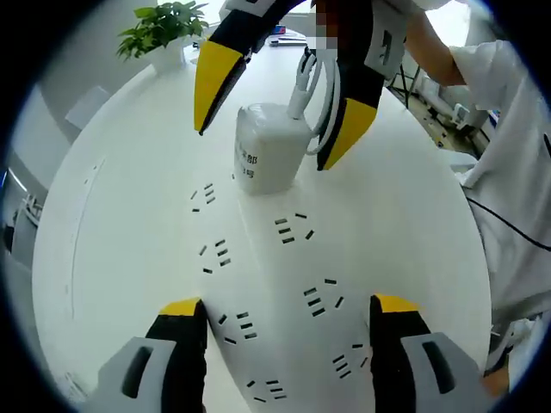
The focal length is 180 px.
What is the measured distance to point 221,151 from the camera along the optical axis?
0.18 metres

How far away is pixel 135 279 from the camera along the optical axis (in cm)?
12.0

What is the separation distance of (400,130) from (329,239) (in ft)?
0.67

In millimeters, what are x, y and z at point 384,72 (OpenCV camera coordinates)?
(55, -77, 65)

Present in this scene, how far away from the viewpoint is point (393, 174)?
0.542ft

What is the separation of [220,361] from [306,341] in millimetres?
66

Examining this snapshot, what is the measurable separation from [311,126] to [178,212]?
6.81 inches

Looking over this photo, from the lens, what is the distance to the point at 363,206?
0.15 meters

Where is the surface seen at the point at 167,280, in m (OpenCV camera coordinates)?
(-0.096, 0.056, 0.121)

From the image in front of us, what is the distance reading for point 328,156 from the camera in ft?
0.32

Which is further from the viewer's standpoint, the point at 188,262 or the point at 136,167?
the point at 136,167

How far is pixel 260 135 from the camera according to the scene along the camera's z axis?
86 millimetres

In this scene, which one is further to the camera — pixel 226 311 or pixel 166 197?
pixel 166 197

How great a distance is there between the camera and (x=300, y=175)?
0.16m

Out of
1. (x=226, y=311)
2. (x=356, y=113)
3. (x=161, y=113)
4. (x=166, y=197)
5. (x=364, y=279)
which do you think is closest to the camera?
(x=356, y=113)

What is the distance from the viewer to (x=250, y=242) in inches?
4.91

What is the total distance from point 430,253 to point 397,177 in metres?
0.09
